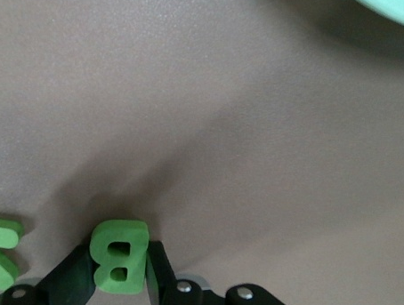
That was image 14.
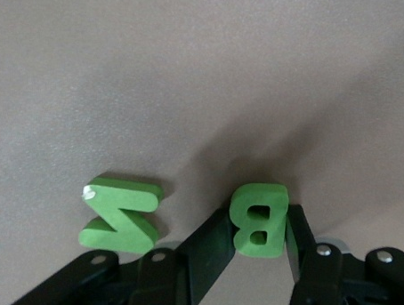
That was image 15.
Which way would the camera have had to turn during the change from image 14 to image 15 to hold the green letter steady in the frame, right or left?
Right.
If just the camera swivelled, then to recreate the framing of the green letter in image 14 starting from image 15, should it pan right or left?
Right.
